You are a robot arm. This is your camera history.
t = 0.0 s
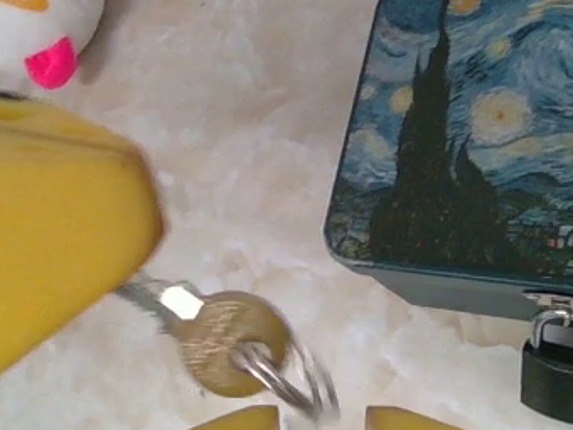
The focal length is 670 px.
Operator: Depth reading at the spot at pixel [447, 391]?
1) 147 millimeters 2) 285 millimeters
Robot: 2) 285 millimeters
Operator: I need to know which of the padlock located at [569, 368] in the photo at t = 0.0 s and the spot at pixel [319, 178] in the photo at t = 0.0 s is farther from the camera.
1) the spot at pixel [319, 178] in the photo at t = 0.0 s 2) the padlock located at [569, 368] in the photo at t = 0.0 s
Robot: 1) the spot at pixel [319, 178] in the photo at t = 0.0 s
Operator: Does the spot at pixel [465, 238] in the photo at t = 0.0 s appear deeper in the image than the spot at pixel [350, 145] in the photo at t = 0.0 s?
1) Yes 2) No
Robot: 2) No
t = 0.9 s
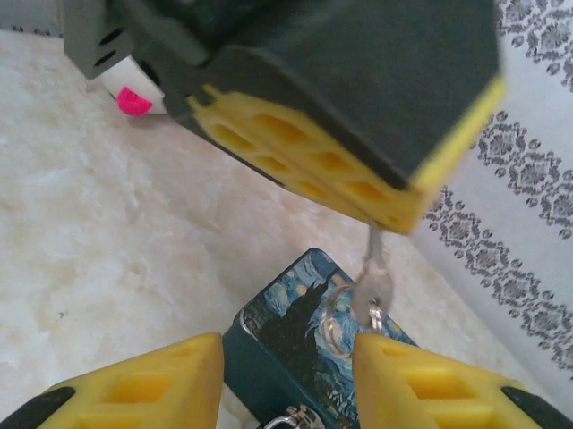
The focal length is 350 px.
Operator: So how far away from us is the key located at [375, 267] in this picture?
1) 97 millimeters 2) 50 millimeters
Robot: 1) 97 millimeters
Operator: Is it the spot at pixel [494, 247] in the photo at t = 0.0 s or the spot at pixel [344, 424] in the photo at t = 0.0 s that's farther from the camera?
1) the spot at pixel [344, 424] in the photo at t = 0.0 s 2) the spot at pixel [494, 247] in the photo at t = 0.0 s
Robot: 1) the spot at pixel [344, 424] in the photo at t = 0.0 s
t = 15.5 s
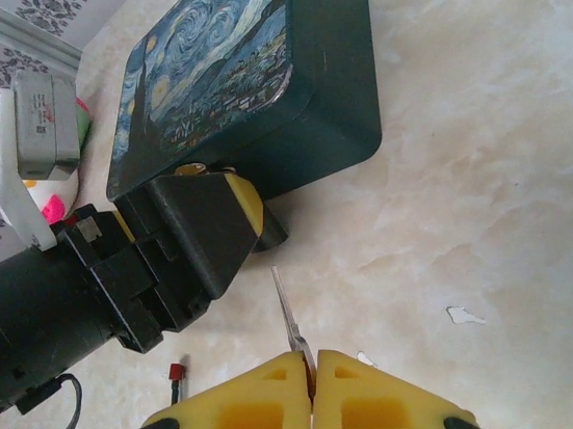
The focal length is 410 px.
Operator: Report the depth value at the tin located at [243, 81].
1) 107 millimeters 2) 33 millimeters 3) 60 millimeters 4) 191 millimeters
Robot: 4) 191 millimeters
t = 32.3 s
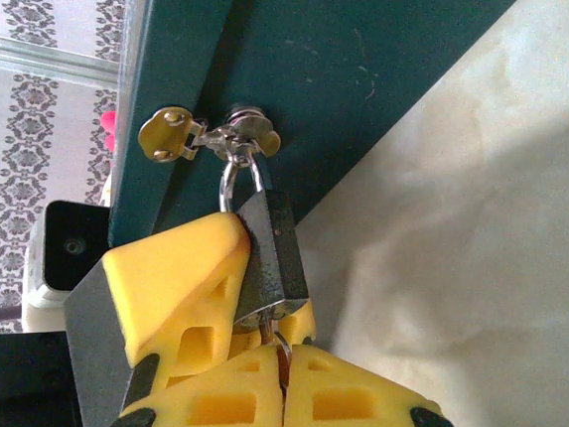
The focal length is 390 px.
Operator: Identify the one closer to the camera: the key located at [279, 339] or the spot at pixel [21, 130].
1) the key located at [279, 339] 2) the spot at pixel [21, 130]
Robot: 1) the key located at [279, 339]
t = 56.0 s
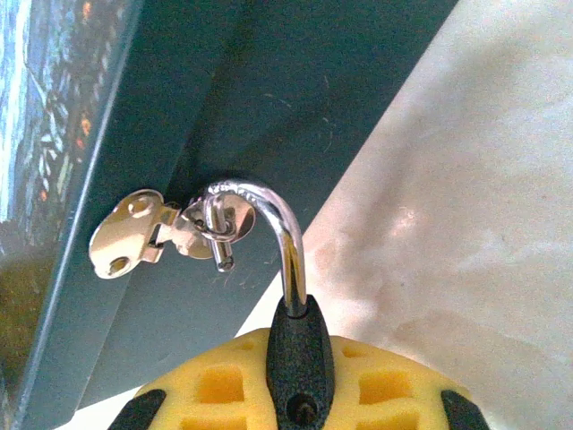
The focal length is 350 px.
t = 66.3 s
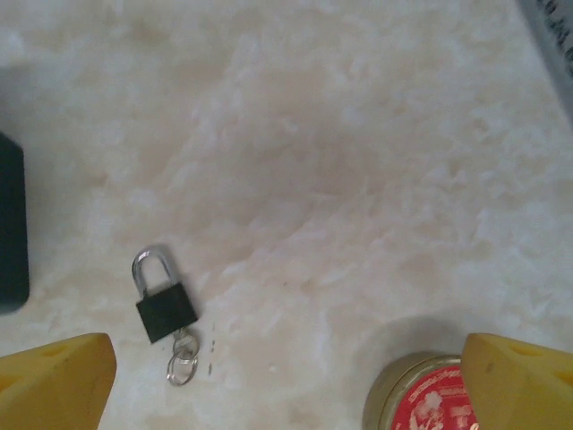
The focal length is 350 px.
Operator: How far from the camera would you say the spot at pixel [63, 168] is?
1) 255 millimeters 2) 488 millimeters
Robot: 1) 255 millimeters
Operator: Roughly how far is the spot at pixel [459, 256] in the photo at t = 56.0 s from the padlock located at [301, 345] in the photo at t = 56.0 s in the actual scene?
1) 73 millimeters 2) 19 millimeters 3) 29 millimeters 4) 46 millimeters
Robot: 4) 46 millimeters
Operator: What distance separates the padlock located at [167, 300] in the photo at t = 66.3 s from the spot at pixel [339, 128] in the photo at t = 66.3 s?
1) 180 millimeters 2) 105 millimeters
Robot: 1) 180 millimeters
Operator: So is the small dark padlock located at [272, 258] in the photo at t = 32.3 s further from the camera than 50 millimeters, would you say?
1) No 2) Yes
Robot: 2) Yes
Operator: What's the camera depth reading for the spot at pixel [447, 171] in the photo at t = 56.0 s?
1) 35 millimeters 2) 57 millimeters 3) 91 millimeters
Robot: 3) 91 millimeters
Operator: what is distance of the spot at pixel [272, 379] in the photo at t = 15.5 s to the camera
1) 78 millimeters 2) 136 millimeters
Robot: 1) 78 millimeters
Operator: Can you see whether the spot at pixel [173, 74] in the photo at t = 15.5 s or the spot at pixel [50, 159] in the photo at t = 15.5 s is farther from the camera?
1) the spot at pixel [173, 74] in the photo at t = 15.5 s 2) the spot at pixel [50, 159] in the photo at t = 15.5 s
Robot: 1) the spot at pixel [173, 74] in the photo at t = 15.5 s
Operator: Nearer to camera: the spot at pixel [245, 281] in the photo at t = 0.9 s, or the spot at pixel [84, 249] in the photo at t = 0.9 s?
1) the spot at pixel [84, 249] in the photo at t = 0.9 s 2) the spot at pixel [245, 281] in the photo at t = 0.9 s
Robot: 1) the spot at pixel [84, 249] in the photo at t = 0.9 s
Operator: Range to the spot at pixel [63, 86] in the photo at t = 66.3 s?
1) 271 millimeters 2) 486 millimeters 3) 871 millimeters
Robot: 1) 271 millimeters
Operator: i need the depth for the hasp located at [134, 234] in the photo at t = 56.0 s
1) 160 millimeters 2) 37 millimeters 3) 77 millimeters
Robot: 3) 77 millimeters
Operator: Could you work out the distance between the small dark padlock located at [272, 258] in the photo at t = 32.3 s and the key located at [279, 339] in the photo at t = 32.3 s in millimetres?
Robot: 22 millimeters.
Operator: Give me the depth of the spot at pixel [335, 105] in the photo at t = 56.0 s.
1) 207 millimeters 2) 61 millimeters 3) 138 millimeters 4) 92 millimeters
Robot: 4) 92 millimeters
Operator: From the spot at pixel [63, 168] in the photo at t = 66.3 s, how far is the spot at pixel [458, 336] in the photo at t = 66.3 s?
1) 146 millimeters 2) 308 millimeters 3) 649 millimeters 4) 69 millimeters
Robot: 2) 308 millimeters
